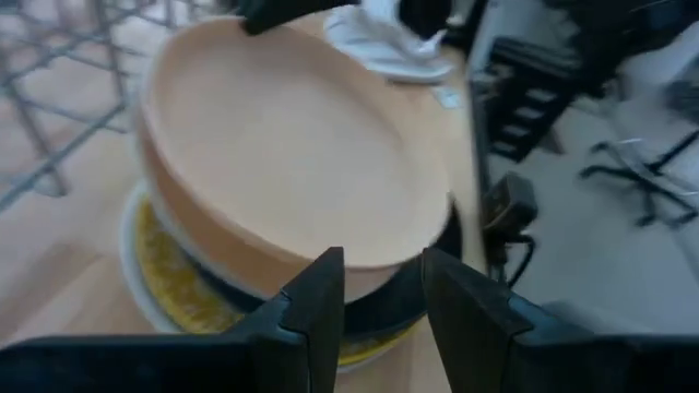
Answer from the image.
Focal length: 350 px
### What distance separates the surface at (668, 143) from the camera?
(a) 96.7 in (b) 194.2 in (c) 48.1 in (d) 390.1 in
(a) 96.7 in

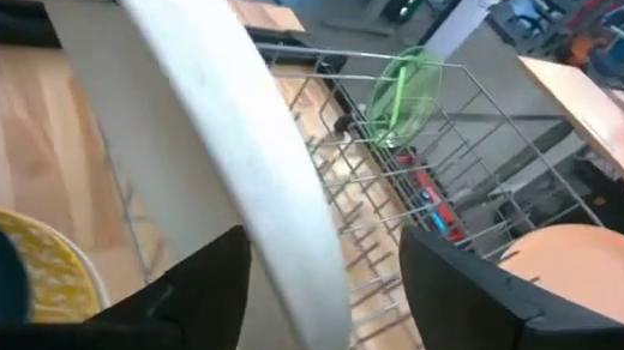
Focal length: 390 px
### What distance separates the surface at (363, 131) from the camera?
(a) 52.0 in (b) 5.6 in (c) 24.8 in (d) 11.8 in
(c) 24.8 in

